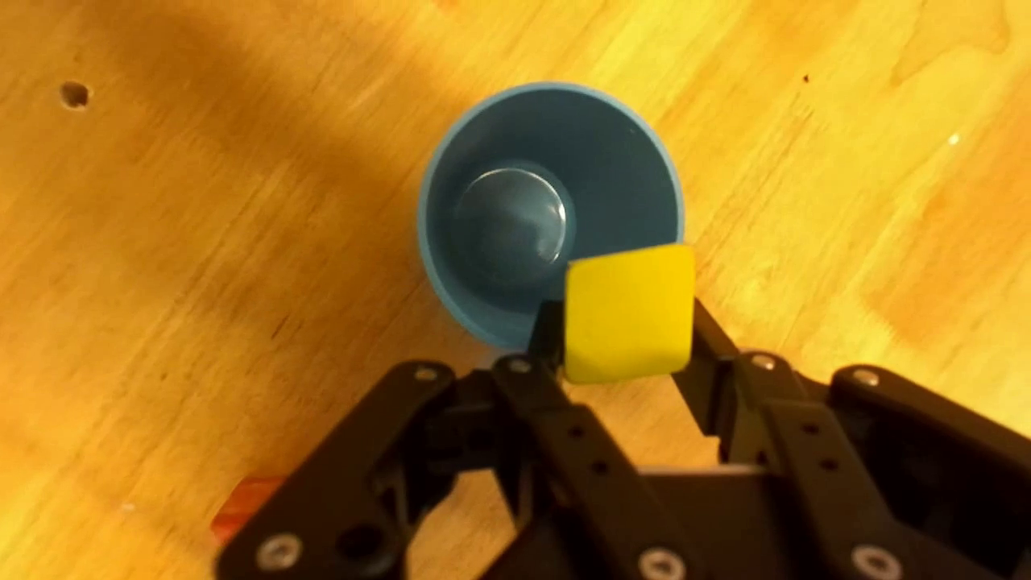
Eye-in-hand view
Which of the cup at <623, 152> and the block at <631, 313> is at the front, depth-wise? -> the block
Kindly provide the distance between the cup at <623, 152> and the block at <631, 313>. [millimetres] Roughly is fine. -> 66 millimeters
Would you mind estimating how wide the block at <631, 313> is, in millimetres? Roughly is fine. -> 30 millimeters
